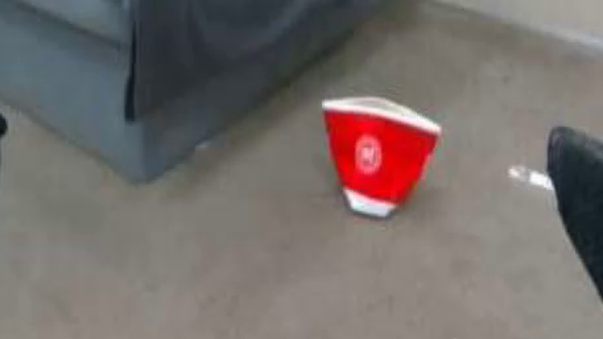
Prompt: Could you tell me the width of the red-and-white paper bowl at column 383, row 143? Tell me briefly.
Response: Somewhere near 0.123 m.

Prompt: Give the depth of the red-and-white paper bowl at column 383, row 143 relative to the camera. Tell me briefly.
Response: Looks like 0.828 m.

